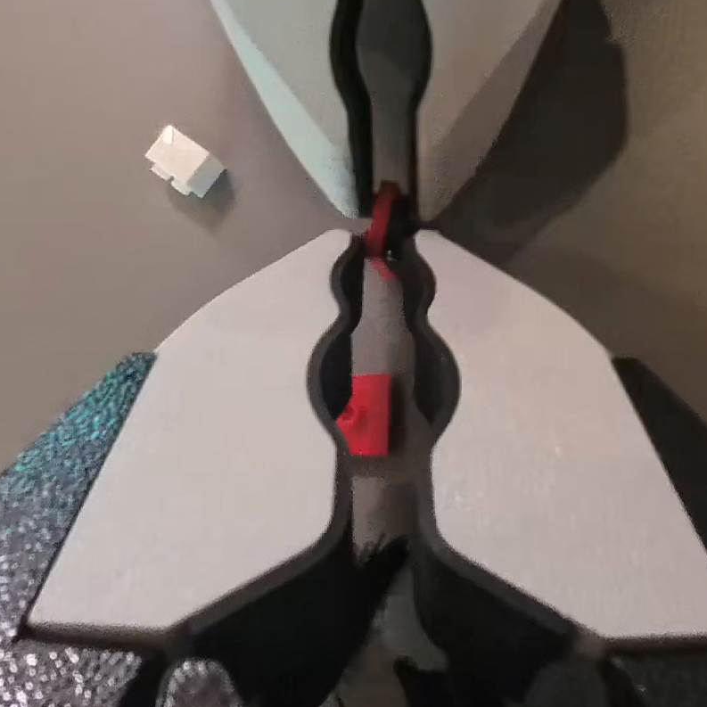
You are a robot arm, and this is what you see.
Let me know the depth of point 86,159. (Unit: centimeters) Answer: 19.3 cm.
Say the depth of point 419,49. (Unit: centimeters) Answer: 16.5 cm.
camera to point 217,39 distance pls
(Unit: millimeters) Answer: 187 mm.
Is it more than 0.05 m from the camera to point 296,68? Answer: Yes.
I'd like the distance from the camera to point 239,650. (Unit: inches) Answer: 2.8 in.
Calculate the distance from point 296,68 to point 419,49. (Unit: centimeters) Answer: 5.2 cm.
